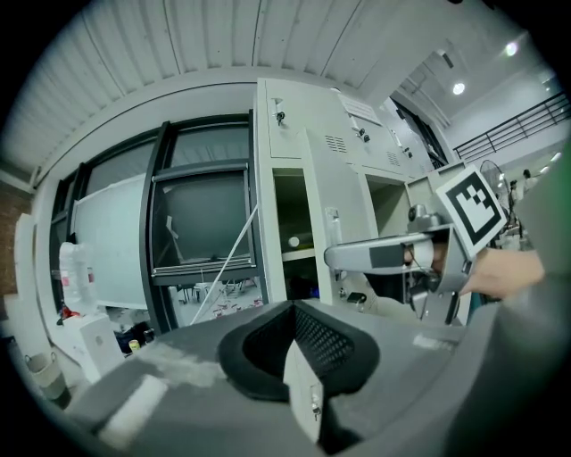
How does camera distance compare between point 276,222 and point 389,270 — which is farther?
point 276,222

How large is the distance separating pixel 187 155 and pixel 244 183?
730 mm

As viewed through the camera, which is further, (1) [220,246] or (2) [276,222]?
(1) [220,246]

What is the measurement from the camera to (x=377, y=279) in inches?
6.14

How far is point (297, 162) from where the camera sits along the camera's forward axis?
1.045 ft

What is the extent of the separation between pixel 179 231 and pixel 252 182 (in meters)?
0.749

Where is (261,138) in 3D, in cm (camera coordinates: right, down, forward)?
(-7.2, -24.5, 30.8)

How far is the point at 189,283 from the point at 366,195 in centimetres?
114.0

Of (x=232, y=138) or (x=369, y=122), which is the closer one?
(x=369, y=122)

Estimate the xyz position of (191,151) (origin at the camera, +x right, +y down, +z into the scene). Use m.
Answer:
(-0.980, -0.813, 1.054)

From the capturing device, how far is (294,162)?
0.317 m

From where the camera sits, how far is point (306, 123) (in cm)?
34.8

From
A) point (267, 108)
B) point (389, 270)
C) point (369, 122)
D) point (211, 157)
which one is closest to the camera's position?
point (389, 270)

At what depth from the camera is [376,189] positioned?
56.4 centimetres

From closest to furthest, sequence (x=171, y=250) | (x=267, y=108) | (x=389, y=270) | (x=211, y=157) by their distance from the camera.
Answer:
1. (x=389, y=270)
2. (x=267, y=108)
3. (x=171, y=250)
4. (x=211, y=157)

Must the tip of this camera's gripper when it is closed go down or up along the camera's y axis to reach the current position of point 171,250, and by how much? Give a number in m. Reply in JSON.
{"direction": "down", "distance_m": 0.100}

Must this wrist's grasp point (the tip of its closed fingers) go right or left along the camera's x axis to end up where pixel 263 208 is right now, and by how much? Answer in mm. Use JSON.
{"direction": "left", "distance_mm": 63}

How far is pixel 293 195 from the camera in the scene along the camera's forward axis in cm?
53.3

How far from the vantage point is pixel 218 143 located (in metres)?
1.117

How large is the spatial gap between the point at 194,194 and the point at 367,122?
126.7cm

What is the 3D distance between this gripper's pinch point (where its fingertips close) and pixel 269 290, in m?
0.187

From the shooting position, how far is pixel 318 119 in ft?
1.189

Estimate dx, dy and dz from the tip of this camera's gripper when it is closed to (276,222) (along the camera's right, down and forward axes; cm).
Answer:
(-3.6, -7.4, 17.4)

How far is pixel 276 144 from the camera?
0.314 metres

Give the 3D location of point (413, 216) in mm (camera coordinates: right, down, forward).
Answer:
(155, -20, 132)

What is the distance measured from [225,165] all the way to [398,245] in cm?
118.8

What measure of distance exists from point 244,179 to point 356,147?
879 mm
